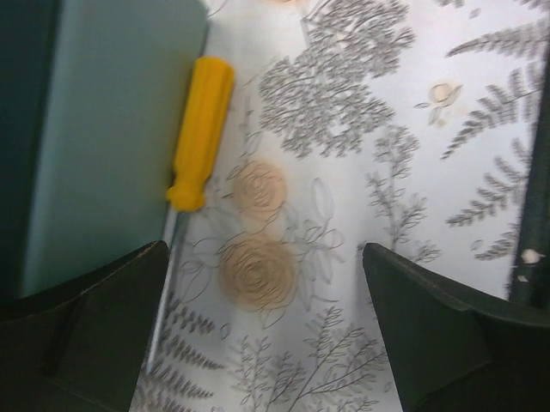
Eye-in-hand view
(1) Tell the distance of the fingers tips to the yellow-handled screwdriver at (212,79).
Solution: around 7.7 centimeters
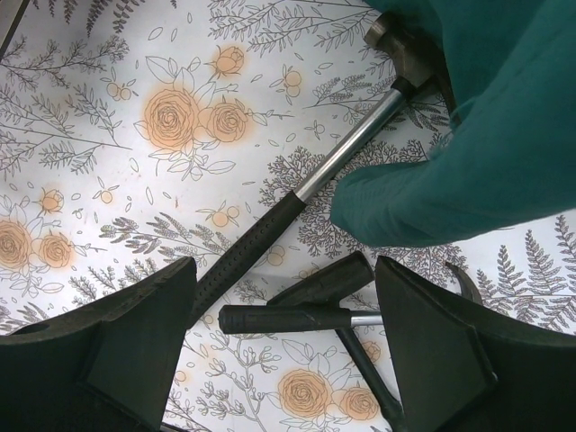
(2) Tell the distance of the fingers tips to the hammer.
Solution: around 14.4 centimeters
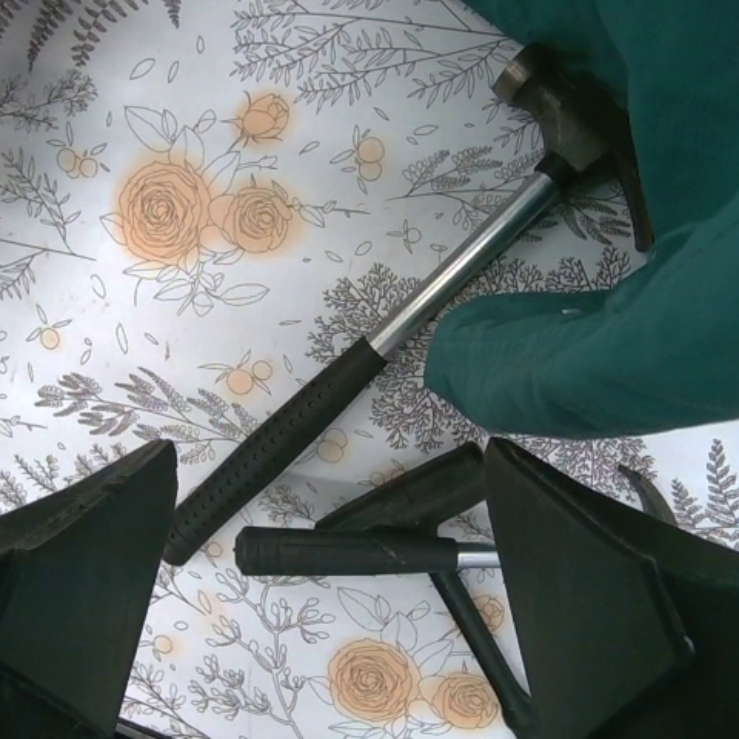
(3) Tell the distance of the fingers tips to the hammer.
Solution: around 14.7 centimeters
